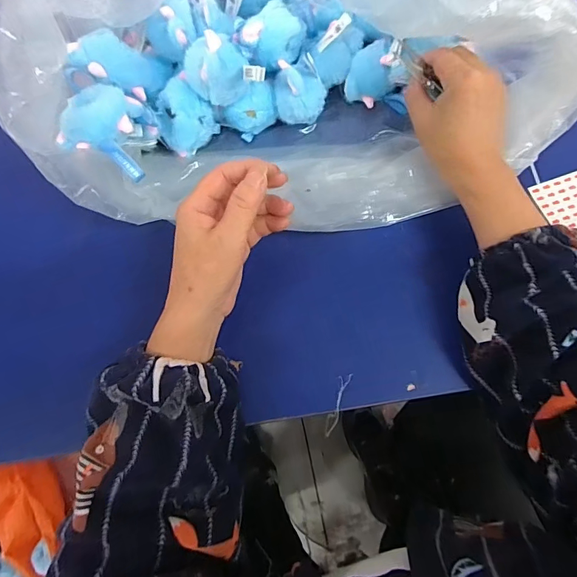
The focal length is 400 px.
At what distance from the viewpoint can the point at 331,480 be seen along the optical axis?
806 mm

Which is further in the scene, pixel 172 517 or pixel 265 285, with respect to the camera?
pixel 265 285

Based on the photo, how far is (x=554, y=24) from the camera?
11.04 inches

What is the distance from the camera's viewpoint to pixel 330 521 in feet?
2.572

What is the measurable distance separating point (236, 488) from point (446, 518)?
0.666ft

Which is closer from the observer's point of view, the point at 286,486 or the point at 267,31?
the point at 267,31

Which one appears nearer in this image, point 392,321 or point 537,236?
point 537,236

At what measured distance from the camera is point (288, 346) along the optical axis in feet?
1.166

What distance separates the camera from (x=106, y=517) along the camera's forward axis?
260mm

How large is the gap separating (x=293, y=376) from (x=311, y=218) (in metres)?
0.139

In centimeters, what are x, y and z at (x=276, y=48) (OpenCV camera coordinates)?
(-1.1, -21.5, 35.8)

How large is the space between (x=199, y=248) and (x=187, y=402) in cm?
10.3

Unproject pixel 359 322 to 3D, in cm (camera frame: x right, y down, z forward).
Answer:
(6.4, 3.1, 35.9)

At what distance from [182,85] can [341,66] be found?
157 millimetres

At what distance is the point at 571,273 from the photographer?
0.985ft

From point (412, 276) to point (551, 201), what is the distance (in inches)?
6.40

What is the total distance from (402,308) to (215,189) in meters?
0.195

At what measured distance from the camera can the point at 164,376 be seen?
263 millimetres

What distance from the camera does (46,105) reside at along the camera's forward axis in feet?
1.078

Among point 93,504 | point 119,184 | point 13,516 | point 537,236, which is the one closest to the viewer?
point 93,504

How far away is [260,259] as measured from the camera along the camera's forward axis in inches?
14.05

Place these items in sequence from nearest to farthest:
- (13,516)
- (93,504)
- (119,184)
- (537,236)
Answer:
(93,504)
(537,236)
(119,184)
(13,516)

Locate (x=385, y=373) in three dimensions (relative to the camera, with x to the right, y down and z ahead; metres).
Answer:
(0.085, 0.074, 0.350)
